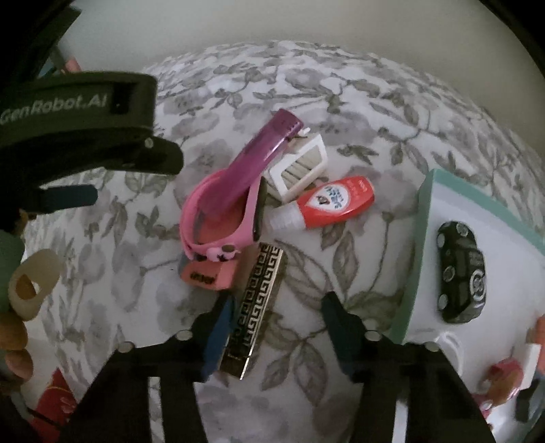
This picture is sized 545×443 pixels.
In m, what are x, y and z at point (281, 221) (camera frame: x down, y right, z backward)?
(-0.012, 0.003, -0.131)

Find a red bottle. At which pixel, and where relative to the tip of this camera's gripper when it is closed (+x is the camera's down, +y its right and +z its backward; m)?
(332, 202), offset (-0.060, 0.034, 0.002)

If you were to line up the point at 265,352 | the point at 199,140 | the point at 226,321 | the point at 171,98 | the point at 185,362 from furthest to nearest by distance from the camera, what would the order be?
the point at 171,98, the point at 199,140, the point at 265,352, the point at 226,321, the point at 185,362

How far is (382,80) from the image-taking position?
0.204m

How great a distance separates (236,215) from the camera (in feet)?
0.398

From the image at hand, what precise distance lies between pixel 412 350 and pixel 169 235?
0.177 metres

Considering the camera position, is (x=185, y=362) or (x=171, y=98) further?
(x=171, y=98)

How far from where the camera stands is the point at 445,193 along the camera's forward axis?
12.2 centimetres

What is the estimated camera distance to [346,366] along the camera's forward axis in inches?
2.68

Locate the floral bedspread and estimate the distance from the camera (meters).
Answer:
(358, 112), 0.178 meters

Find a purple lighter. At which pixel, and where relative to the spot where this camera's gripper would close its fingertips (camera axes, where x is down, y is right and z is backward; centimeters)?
(268, 143), offset (-9.0, -0.5, 2.0)

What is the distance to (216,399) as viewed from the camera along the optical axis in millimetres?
107

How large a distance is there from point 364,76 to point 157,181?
29.8 cm

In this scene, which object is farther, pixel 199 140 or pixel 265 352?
pixel 199 140

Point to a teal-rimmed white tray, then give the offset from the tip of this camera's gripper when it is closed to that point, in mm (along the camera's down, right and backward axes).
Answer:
(413,272), offset (-17, 81, 23)

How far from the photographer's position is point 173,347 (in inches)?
2.68

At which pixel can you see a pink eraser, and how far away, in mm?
[207, 274], 118 mm

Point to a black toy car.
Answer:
[461,272]

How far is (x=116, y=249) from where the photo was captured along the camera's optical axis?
159 millimetres

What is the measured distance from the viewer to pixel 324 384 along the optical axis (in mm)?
105

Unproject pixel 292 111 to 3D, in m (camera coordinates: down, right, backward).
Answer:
(-0.134, 0.017, -0.189)

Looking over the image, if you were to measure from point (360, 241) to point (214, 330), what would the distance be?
0.106 meters

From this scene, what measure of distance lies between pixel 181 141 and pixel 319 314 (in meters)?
0.218
